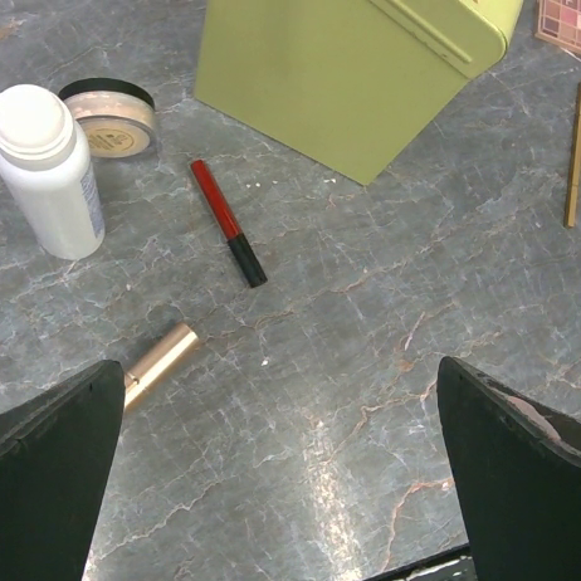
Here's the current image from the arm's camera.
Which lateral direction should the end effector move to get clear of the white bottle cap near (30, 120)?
Right
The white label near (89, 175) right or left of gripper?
Left
